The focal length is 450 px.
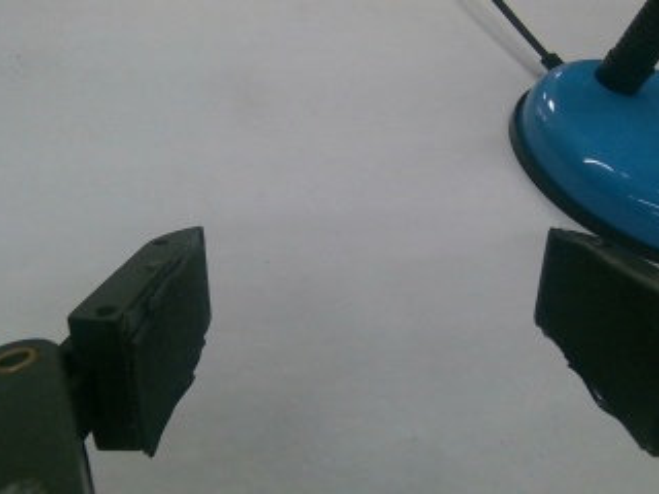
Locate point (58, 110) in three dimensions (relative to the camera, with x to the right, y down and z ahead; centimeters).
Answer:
(-12.4, -6.3, 20.3)

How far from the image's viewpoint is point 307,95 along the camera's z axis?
0.235 metres

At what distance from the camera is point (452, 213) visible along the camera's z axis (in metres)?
0.195

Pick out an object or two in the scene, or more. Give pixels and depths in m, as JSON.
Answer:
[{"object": "black gooseneck", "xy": [645, 42], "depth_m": 0.218}]

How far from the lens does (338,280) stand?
165 mm

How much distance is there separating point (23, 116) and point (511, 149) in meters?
0.233

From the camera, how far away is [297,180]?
195 mm

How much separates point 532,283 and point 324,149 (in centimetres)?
10.8

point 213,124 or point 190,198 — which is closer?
point 190,198

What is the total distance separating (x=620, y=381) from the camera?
3.01 inches

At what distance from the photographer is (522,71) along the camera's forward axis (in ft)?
0.939

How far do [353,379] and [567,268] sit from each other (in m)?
0.077

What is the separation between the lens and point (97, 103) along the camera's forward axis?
0.209m

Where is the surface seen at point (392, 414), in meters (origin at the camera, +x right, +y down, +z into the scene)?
(0.019, 0.052, 0.137)

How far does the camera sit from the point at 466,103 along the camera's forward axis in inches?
9.91

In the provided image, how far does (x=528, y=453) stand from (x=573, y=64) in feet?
0.701

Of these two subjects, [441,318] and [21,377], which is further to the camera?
[441,318]

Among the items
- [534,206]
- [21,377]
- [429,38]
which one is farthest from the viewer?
[429,38]
